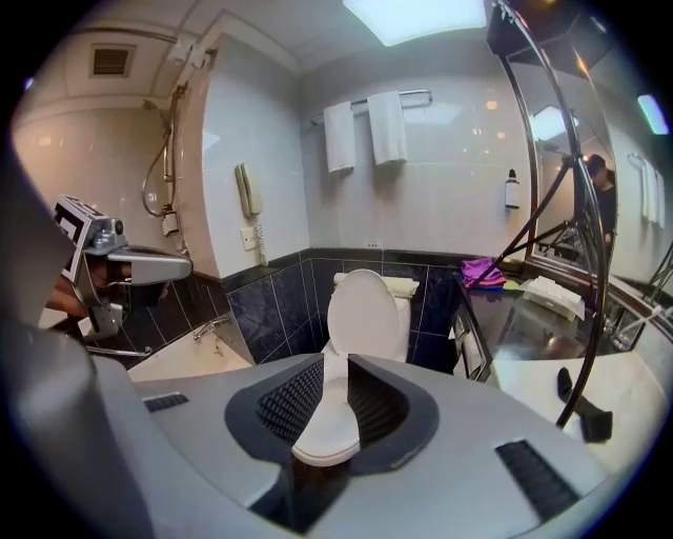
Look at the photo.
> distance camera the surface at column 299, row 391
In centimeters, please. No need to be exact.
Estimated at 8 centimeters.
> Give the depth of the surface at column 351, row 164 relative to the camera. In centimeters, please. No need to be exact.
About 63 centimeters from the camera.
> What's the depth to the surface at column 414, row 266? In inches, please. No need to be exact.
Roughly 29 inches from the viewpoint.
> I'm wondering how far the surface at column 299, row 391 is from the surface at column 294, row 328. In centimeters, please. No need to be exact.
roughly 93 centimeters
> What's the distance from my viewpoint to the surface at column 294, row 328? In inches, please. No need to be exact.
Maybe 37 inches.
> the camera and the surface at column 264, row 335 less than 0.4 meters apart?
No
